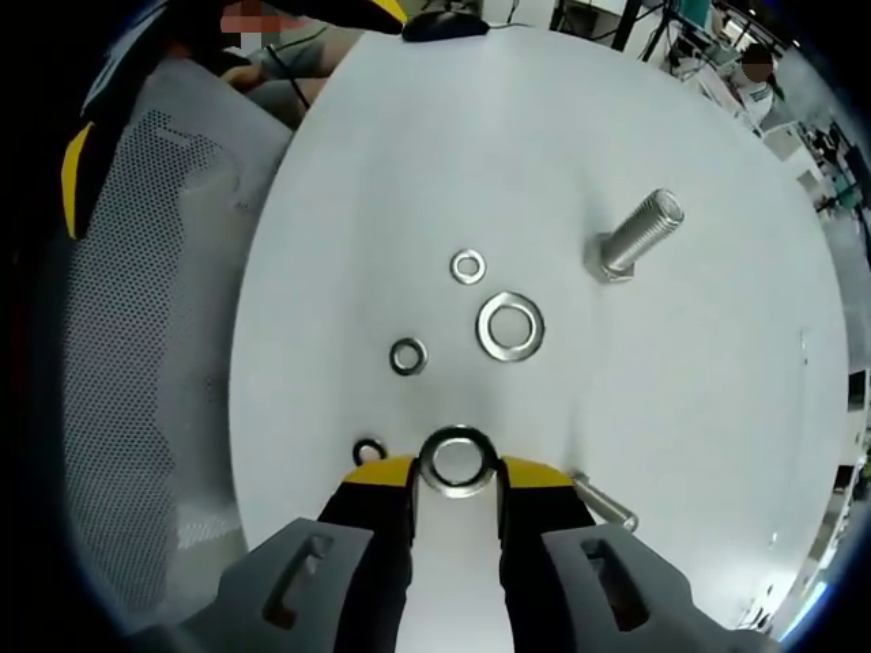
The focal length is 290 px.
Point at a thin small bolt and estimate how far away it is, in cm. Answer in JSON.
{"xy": [658, 216], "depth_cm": 8.8}
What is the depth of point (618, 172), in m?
0.162
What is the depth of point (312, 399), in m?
0.139
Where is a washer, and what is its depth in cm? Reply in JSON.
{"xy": [506, 299], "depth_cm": 14.6}
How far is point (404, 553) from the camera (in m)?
0.056
